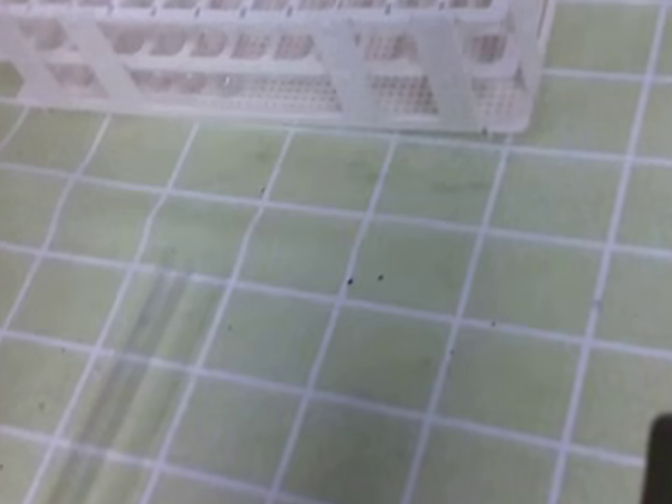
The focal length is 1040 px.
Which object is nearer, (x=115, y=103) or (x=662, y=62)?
(x=662, y=62)

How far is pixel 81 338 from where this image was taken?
1.390 ft

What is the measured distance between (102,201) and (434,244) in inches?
6.06

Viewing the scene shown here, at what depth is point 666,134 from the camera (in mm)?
402

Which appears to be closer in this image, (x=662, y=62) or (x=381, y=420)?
(x=381, y=420)

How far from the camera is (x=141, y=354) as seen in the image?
413 mm

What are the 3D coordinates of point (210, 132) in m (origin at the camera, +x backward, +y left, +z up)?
(-0.464, 0.056, 0.053)

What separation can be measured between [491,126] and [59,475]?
21.7 cm

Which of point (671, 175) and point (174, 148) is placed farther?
point (174, 148)

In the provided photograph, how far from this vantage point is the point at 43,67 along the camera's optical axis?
0.476 meters

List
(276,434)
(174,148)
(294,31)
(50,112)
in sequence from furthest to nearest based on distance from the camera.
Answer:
(50,112) → (174,148) → (294,31) → (276,434)

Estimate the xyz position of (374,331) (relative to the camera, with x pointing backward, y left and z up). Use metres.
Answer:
(-0.390, -0.014, -0.030)

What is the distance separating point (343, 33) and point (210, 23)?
0.182 feet

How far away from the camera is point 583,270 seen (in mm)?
381

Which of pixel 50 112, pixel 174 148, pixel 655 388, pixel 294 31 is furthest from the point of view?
pixel 50 112

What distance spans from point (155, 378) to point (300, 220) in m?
0.086

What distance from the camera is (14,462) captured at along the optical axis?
0.402 meters

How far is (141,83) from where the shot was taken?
1.526 ft

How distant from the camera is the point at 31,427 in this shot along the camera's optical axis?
408 millimetres

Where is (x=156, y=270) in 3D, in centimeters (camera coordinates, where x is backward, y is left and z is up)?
(-43.2, 7.5, -0.7)

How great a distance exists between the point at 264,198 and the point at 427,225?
73 mm

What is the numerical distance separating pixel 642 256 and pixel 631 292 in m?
0.015

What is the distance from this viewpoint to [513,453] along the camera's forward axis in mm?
352
